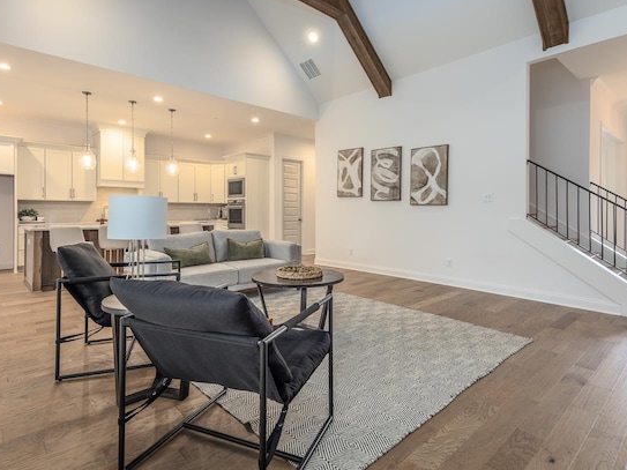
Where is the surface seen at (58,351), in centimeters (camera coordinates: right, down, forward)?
(-160, 73, 230)

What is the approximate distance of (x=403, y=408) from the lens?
208 cm

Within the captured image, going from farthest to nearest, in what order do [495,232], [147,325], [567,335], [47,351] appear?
[495,232] → [567,335] → [47,351] → [147,325]

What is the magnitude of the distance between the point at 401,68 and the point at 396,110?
61cm

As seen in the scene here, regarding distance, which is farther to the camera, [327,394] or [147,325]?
[327,394]

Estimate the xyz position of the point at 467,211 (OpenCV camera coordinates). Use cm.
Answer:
(214, -32, 529)

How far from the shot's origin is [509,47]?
4796 mm

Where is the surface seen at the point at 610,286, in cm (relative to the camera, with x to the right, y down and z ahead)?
(315, 55, 408)

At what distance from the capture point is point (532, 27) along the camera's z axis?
450cm

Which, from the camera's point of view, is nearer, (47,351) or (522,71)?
(47,351)

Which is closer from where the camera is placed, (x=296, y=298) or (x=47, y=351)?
(x=47, y=351)

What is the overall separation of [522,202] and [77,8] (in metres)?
5.75

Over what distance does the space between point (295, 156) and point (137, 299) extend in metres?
7.56

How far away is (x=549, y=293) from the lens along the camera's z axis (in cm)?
455

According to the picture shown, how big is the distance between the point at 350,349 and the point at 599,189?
5.04m

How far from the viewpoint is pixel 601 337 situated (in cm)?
330

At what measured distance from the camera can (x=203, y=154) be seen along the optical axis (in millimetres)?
9341

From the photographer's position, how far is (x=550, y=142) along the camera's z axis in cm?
568

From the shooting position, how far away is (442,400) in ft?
7.14

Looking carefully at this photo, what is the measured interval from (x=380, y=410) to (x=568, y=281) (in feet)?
11.5

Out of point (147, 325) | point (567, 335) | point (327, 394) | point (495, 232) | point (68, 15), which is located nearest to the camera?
point (147, 325)

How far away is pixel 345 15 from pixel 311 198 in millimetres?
4454

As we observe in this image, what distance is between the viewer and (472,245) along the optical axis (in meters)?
5.26
